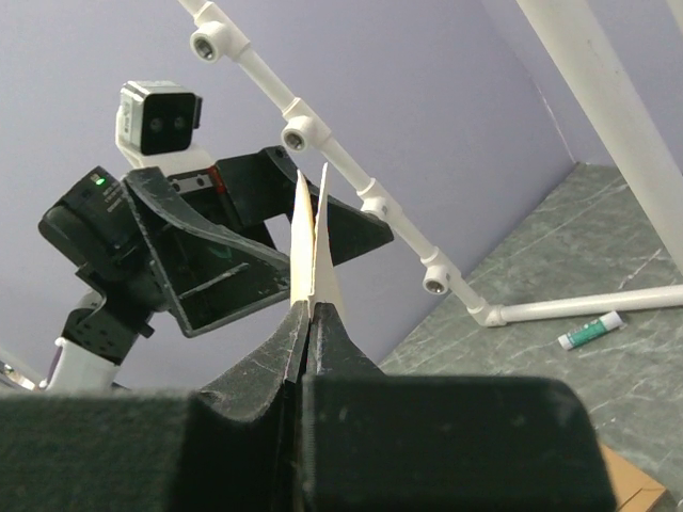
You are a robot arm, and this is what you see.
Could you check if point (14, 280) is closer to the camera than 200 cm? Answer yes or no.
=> yes
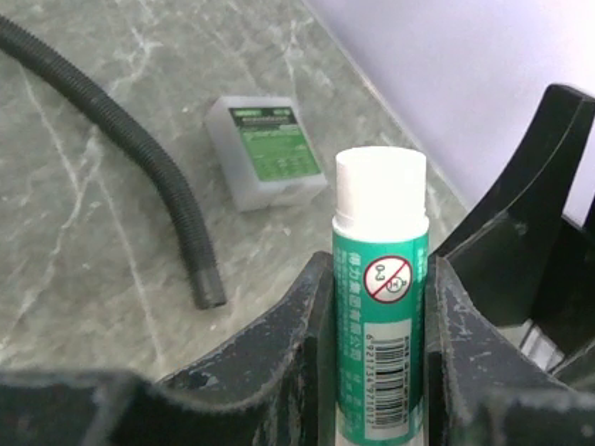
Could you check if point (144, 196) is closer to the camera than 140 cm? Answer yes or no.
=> yes
